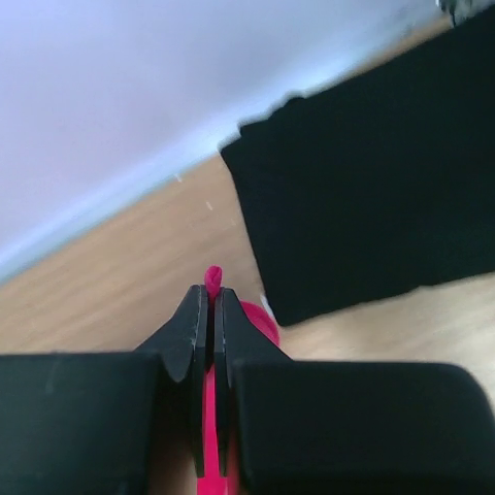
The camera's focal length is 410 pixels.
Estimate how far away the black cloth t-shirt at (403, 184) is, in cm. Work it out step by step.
Real size ~ 19.6 cm
Opposite edges: (368, 72), (436, 284)
Size in the image = sqrt((436 - 368)**2 + (284 - 72)**2) = 223 px
Depth = focal length * real size / size in the image = 410 * 19.6 / 223 = 36.0 cm
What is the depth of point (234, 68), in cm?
41.2
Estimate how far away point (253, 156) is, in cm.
41.3
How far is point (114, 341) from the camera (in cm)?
47.6
